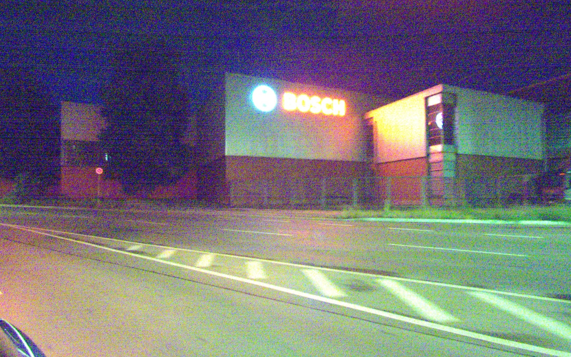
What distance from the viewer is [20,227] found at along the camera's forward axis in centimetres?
1337

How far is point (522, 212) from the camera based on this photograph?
46.6 feet

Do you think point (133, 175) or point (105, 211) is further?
point (133, 175)

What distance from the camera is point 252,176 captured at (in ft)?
97.3

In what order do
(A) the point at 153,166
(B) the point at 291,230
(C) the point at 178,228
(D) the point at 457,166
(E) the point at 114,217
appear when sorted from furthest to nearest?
1. (A) the point at 153,166
2. (D) the point at 457,166
3. (E) the point at 114,217
4. (C) the point at 178,228
5. (B) the point at 291,230

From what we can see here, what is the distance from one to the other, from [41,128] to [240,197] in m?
33.6

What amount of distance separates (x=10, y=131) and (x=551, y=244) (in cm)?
5141

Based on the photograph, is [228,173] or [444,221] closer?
[444,221]

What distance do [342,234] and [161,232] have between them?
20.7 feet

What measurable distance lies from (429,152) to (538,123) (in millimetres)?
12994

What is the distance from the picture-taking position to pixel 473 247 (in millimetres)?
7852

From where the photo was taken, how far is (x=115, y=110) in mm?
30797

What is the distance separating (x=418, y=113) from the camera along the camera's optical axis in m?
28.2

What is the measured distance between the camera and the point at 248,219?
16.1 metres

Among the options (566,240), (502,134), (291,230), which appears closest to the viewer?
(566,240)

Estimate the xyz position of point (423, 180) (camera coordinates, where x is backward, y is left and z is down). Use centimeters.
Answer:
(-2760, -1162, 15)

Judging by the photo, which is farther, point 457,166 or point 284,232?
point 457,166

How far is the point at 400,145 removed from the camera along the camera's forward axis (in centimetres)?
2989

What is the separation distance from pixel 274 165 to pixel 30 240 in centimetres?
2203

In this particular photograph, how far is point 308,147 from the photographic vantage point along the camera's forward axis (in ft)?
105

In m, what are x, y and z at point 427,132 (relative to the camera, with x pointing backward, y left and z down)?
(-27.49, -11.88, -3.76)

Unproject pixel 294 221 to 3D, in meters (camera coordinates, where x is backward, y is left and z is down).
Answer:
(-15.10, -0.39, 1.93)

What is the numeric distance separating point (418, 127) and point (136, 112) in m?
26.0
